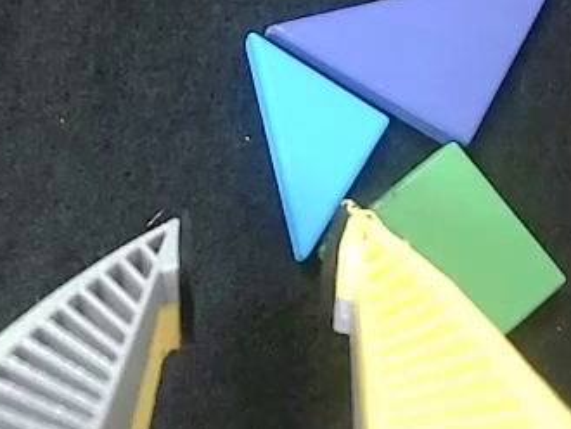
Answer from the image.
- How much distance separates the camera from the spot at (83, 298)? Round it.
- 10 centimetres
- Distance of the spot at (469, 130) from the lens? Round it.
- 16 centimetres
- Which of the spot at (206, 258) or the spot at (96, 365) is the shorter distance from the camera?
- the spot at (96, 365)
